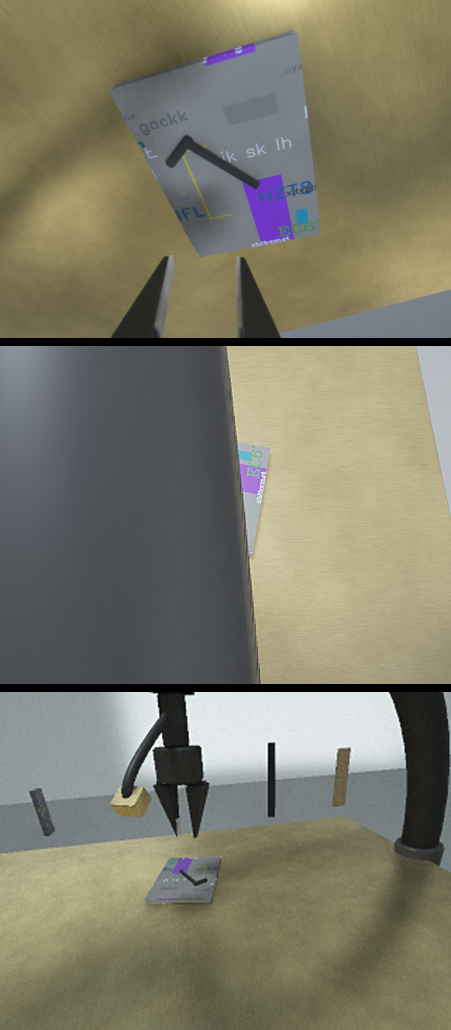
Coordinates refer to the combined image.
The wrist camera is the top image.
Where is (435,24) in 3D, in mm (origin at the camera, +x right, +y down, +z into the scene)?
(123, -85, 159)

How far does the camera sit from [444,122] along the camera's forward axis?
0.195 meters

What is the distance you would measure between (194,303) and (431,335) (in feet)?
7.289

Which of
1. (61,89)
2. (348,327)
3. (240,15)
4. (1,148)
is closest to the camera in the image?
(240,15)

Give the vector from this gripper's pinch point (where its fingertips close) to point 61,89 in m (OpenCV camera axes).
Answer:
(-0.098, -0.097, 0.049)

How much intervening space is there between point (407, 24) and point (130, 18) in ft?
0.527

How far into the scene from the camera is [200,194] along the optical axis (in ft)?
0.717

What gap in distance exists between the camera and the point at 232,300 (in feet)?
1.075

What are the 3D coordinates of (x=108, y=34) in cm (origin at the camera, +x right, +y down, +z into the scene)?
(-6.9, -7.9, 16.0)

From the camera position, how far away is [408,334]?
5.821 ft

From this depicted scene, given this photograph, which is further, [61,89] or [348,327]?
[348,327]

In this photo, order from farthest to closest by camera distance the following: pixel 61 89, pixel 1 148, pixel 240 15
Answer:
pixel 1 148, pixel 61 89, pixel 240 15

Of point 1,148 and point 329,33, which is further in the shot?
point 1,148

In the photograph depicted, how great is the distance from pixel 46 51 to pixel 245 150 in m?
0.140

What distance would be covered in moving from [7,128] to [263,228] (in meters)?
0.211

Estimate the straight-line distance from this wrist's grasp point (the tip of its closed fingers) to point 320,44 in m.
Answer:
0.142

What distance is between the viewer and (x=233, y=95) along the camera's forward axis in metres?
0.172

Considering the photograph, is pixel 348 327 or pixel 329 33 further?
pixel 348 327

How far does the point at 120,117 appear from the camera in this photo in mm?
190

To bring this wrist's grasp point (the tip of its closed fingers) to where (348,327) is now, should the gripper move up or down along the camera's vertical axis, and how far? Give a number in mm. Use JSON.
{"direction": "down", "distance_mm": 960}

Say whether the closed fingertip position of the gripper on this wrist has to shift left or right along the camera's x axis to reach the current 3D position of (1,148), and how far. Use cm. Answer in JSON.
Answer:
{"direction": "left", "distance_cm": 15.8}

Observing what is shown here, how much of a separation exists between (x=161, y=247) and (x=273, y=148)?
0.155 m

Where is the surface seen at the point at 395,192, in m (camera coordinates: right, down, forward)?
(0.146, 0.020, 0.233)

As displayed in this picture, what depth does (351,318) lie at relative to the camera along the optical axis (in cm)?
165.0

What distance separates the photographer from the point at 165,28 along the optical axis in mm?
158

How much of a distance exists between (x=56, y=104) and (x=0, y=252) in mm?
191

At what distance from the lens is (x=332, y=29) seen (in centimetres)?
16.0
